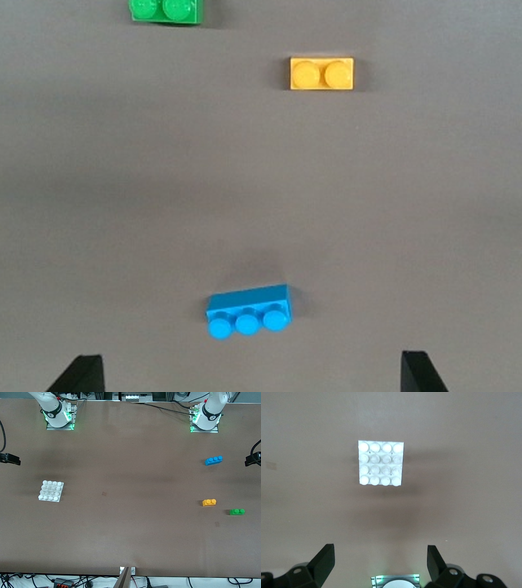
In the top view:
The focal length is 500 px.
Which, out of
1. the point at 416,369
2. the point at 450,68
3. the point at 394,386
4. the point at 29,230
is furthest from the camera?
the point at 394,386

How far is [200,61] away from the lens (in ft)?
1.744

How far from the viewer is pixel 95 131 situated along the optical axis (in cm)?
56.3

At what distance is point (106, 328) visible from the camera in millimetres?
647

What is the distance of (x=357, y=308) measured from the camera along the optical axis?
61.7 cm

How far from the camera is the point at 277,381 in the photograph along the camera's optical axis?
660mm

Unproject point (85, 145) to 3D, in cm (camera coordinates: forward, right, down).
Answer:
(57.0, -19.7, -5.7)

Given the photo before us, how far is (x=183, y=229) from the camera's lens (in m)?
0.596

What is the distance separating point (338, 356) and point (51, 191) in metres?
0.404

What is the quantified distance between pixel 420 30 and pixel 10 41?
0.433m

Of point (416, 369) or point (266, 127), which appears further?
point (266, 127)

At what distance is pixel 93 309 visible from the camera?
0.639 metres

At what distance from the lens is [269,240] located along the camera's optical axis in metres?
0.594

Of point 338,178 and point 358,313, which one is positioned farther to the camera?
point 358,313

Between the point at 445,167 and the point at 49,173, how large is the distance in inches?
17.68

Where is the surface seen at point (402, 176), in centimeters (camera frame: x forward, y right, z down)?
(55.8, 16.0, -2.2)

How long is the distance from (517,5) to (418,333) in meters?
0.395

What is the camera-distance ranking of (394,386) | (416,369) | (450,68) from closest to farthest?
(416,369) → (450,68) → (394,386)

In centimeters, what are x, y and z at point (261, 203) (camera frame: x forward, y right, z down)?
(58.0, 0.1, 0.8)

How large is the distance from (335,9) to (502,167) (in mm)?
257

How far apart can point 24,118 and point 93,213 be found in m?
0.131

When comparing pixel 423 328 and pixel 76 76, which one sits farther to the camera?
pixel 423 328

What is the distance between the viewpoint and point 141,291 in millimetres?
627
